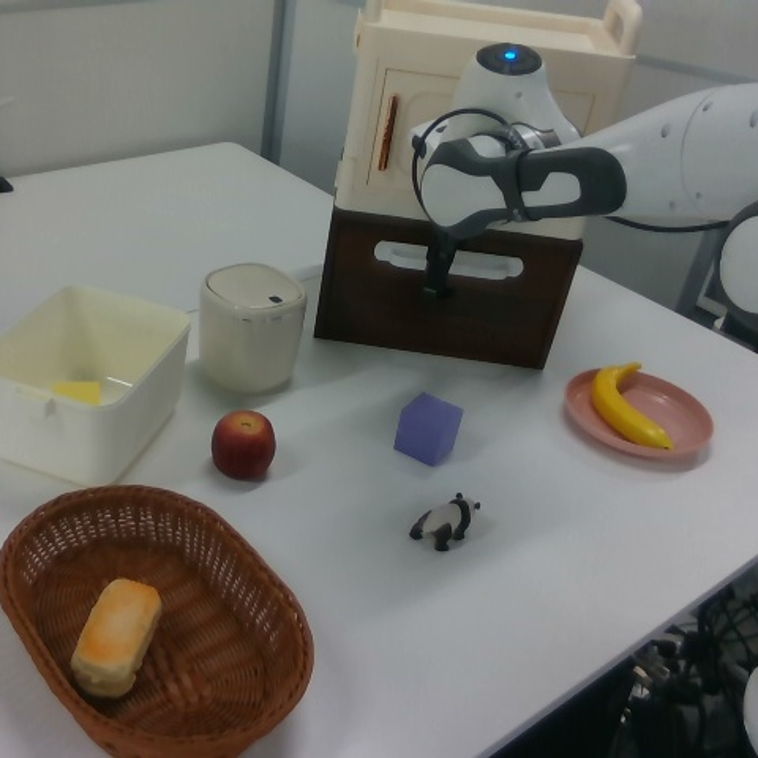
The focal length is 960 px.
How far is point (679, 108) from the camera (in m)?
0.80
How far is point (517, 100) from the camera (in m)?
1.00
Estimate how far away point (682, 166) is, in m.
0.78
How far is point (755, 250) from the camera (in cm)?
65.8
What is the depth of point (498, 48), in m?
1.02
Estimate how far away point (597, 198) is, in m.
0.84
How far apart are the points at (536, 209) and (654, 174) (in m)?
0.12
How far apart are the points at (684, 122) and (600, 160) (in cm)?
7.1
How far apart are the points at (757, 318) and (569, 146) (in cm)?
26.3
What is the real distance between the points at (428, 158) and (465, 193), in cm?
20.6
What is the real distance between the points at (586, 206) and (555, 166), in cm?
4.6
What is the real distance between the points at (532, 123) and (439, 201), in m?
0.13
